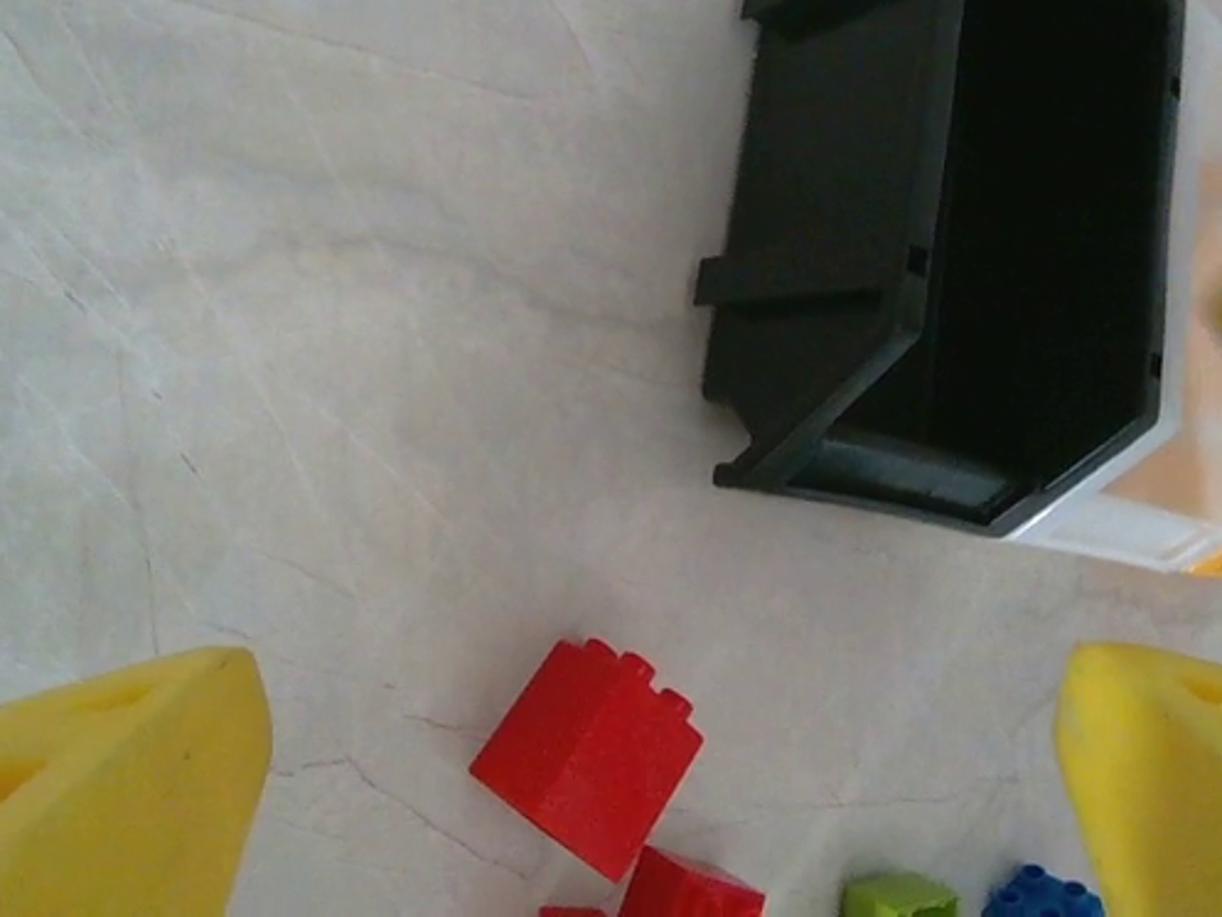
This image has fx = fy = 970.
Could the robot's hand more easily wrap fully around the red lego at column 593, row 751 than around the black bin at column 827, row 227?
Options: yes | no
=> yes
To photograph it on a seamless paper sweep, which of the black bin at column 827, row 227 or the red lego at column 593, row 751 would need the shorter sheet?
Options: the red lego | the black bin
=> the red lego
